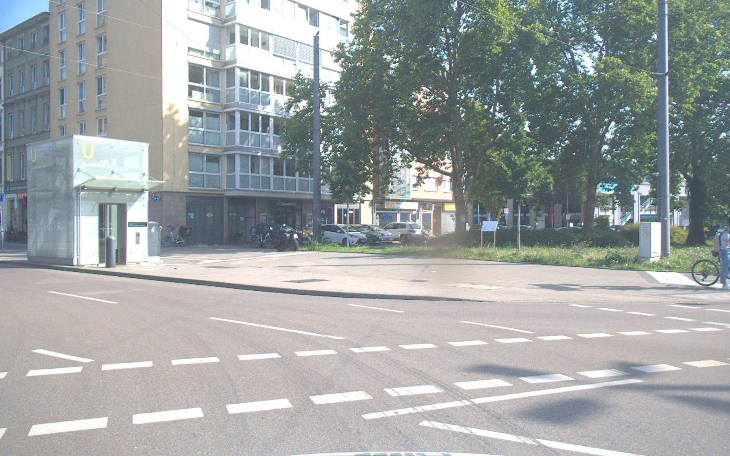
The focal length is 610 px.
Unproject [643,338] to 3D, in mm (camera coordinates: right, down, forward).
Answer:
(3217, 1290, 7258)

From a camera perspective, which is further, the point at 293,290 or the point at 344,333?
the point at 293,290

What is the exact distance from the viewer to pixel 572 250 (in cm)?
2134

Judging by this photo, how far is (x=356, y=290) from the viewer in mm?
12585

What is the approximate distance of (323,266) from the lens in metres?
18.5

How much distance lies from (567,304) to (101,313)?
24.3 ft

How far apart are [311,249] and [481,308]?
52.8ft

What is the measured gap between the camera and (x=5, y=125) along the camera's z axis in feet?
175

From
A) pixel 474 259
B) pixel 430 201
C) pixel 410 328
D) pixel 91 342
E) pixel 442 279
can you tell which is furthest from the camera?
pixel 430 201

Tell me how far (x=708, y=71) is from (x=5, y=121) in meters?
53.6

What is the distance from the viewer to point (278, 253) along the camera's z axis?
23.8m

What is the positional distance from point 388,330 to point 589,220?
108 ft

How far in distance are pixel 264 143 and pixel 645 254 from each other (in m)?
27.8

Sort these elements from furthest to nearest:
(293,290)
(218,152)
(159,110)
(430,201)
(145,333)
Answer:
(430,201) → (218,152) → (159,110) → (293,290) → (145,333)

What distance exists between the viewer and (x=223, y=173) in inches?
1614

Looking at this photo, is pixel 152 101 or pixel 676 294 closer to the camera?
pixel 676 294

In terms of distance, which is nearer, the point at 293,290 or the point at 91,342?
the point at 91,342

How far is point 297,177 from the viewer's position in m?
44.4

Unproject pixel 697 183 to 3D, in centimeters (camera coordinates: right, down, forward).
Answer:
(2194, -260, 4130)

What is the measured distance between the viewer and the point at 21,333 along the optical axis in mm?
7077

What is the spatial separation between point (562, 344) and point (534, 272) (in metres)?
10.2

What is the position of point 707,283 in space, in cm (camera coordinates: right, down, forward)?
(797, 134, 1454)

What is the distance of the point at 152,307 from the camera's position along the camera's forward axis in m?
9.38
